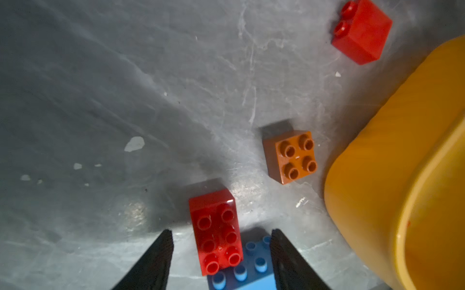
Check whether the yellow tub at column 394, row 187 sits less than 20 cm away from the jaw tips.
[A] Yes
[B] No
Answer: A
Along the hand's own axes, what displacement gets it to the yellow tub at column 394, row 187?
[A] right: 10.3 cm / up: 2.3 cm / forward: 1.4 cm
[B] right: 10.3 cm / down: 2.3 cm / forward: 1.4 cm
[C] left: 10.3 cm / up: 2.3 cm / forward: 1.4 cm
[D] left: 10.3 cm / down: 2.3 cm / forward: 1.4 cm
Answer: A
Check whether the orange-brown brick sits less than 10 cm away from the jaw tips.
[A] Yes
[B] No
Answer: A
